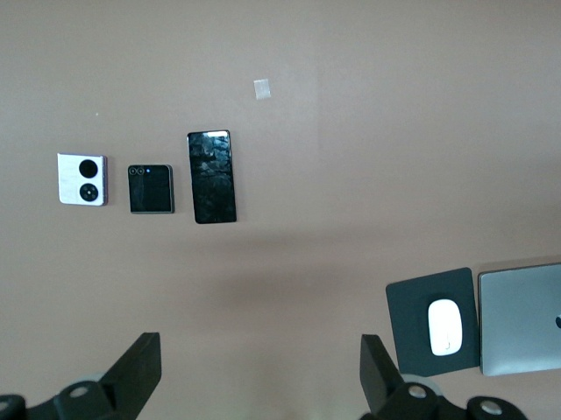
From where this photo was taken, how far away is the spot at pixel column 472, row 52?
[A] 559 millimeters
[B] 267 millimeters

[A] 559 millimeters

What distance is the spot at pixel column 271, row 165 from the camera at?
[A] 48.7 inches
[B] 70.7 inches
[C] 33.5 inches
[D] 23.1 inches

[D] 23.1 inches

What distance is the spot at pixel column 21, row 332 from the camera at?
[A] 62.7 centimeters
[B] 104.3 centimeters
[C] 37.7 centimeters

[A] 62.7 centimeters

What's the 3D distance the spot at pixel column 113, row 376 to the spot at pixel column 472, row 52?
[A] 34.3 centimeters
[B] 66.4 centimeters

[B] 66.4 centimeters

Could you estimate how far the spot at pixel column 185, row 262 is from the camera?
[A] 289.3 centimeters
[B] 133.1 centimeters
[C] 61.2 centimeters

[C] 61.2 centimeters

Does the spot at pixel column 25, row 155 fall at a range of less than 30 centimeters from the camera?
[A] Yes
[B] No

[B] No

